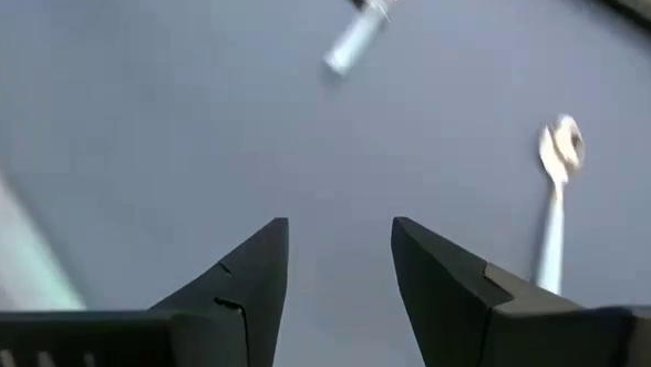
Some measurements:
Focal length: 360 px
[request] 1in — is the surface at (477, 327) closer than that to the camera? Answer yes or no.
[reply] No
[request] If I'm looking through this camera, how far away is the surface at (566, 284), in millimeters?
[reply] I'd say 275mm.
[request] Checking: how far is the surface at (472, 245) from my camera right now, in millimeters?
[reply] Close to 289mm.
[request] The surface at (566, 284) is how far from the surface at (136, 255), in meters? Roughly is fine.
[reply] My estimate is 0.35m.
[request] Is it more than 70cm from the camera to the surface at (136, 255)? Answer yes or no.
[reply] No
